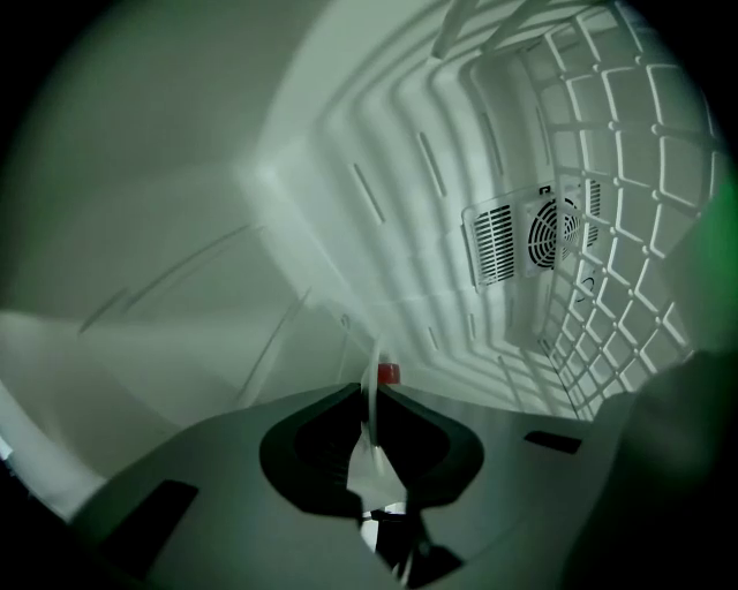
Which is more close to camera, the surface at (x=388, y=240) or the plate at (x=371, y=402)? Should be the plate at (x=371, y=402).
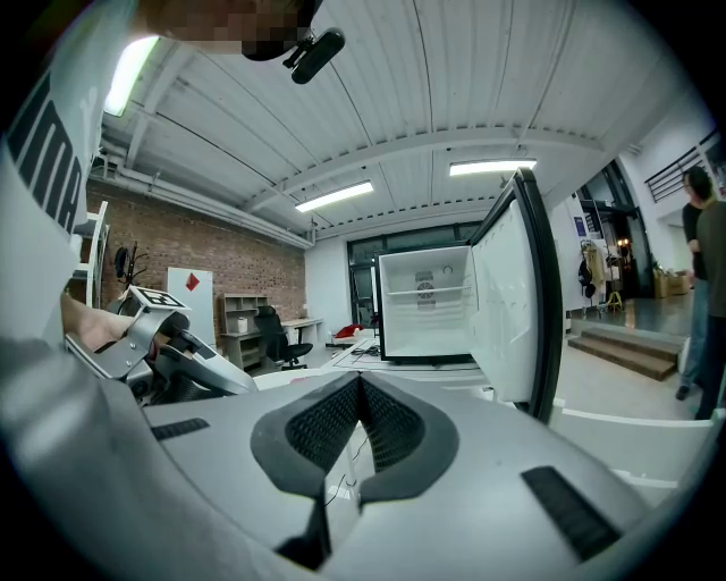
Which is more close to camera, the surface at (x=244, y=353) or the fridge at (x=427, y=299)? Should be the fridge at (x=427, y=299).
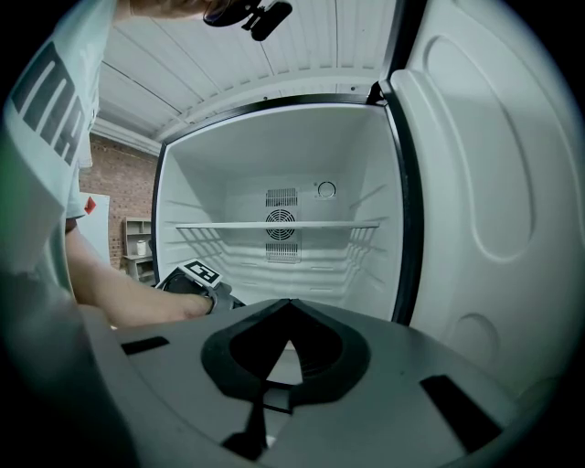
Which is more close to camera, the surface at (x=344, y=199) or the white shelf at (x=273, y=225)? Should be the white shelf at (x=273, y=225).
